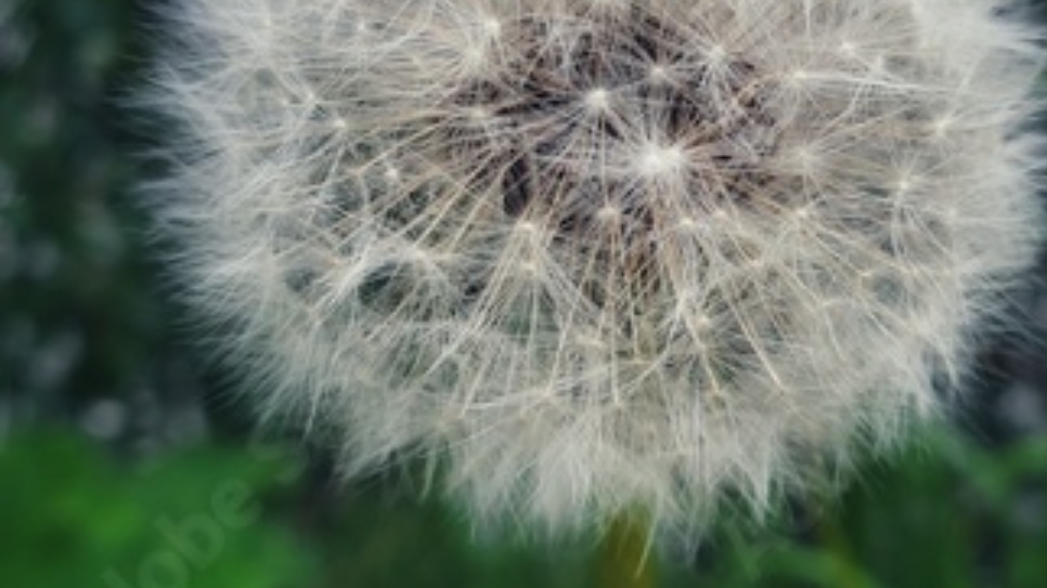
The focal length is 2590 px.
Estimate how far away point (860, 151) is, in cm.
13.9
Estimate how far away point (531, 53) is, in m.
0.137
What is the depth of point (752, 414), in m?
0.136
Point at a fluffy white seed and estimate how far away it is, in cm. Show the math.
Pixel: (596, 131)
Endpoints: (154, 92), (1045, 170)
Size in the image = √((1045 - 154)² + (170 - 92)²) = 894 px
Real size ≈ 4.8 cm
Depth = focal length × real size / size in the image = 2590 × 4.8 / 894 = 13.9 cm
